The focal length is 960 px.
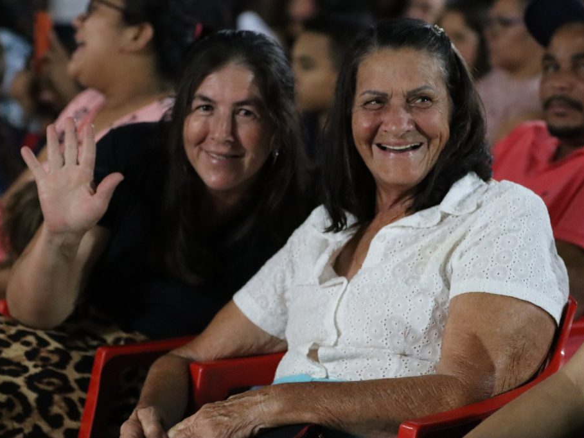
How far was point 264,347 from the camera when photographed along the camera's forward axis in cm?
241

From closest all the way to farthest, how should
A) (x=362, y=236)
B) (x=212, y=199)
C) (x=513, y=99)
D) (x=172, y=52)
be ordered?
(x=362, y=236) < (x=212, y=199) < (x=172, y=52) < (x=513, y=99)

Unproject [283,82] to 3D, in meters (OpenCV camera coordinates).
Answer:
(-0.02, -0.37, 2.57)

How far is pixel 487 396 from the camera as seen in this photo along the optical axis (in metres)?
1.86

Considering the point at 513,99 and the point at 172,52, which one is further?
the point at 513,99

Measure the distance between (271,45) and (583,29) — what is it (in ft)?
3.37

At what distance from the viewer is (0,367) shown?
7.80ft

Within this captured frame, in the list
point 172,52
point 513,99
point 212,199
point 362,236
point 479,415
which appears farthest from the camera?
point 513,99

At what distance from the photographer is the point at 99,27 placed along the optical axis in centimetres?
354

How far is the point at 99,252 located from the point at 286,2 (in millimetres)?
4372

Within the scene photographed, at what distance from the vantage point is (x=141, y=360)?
8.00 ft

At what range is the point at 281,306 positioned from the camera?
2365mm

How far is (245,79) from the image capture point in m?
2.50

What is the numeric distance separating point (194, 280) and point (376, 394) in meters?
0.86

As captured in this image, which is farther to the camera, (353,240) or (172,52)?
(172,52)

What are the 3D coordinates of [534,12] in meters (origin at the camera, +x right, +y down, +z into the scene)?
(0.77, -0.65, 3.01)

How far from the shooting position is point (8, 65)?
5719 mm

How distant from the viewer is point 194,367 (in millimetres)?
2333

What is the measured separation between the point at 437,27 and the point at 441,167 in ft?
1.06

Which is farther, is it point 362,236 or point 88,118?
point 88,118

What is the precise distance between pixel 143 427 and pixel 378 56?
3.19 feet

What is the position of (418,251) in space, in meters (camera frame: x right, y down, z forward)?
(0.27, 0.07, 2.02)

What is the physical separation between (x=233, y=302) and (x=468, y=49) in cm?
288
